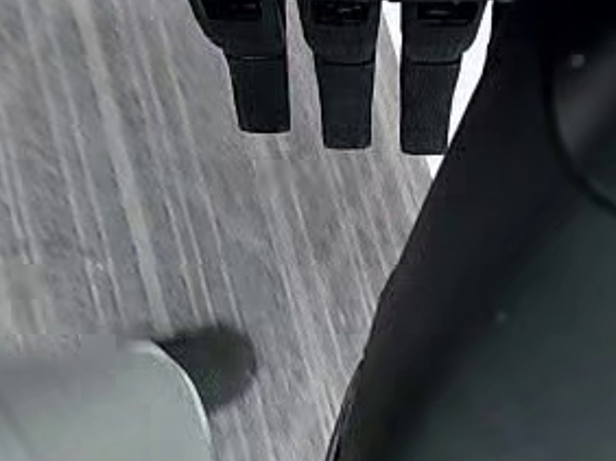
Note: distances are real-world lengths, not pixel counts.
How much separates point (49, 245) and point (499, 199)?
1.863 feet

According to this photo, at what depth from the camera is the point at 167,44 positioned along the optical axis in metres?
0.599

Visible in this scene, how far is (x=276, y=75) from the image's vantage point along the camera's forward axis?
147mm

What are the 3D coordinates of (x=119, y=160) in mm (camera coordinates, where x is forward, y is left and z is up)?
(583, 161, 62)

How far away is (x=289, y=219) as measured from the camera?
58.9cm

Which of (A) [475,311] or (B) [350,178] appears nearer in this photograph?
(A) [475,311]

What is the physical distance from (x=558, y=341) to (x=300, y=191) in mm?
547

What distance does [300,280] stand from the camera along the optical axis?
582 mm

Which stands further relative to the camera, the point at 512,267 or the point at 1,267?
the point at 1,267

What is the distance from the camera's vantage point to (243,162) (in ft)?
1.943

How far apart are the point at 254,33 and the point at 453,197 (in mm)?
84

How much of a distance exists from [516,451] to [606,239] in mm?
24

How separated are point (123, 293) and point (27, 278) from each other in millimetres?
75

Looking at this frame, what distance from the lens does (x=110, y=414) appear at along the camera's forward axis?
121mm

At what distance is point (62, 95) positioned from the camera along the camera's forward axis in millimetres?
585

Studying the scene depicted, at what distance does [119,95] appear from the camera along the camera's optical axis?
23.27 inches

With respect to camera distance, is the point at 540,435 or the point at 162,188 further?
the point at 162,188

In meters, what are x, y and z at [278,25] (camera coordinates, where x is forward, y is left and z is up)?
(0.125, 0.005, 0.040)

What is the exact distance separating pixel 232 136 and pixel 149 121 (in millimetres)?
72

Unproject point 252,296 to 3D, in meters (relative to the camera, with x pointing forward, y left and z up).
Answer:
(0.576, 0.046, -0.056)

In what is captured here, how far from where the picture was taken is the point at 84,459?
112 mm
